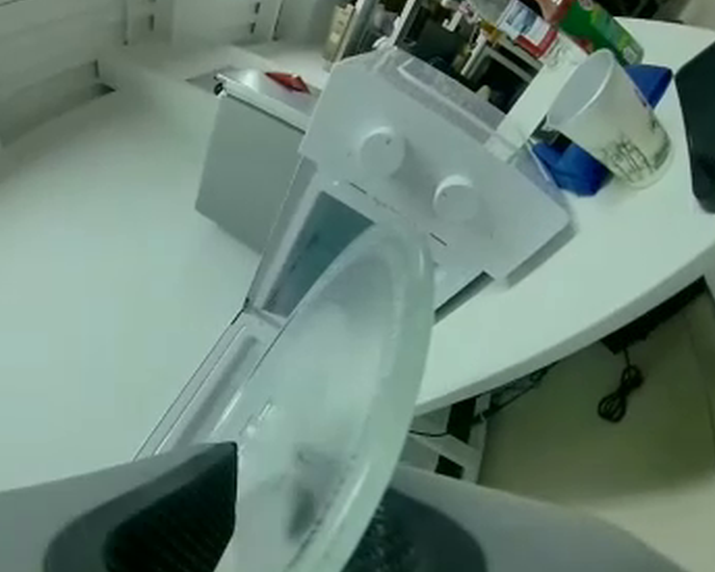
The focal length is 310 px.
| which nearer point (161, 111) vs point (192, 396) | point (192, 396) |
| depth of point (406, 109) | 24 cm |
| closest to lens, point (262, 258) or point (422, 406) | point (422, 406) |
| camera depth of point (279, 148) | 90 cm |
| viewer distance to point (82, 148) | 106 cm |
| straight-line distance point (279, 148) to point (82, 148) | 109 cm |
